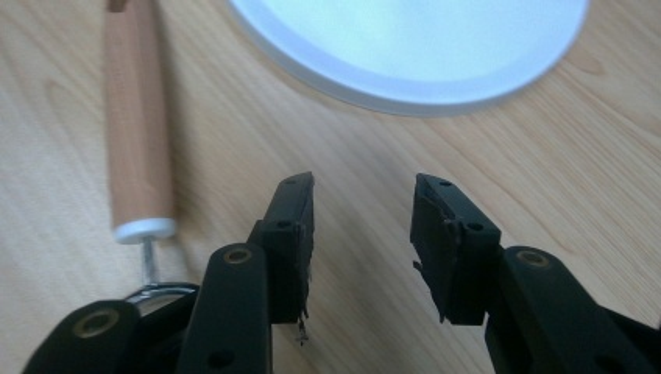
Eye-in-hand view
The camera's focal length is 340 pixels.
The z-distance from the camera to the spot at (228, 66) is 15.7 cm.
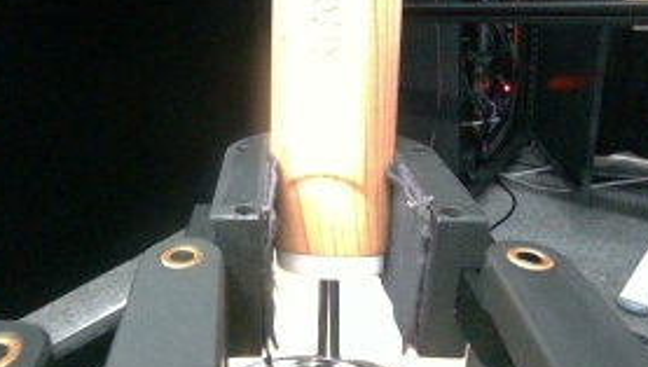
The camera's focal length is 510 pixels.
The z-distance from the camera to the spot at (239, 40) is 151.3 cm.
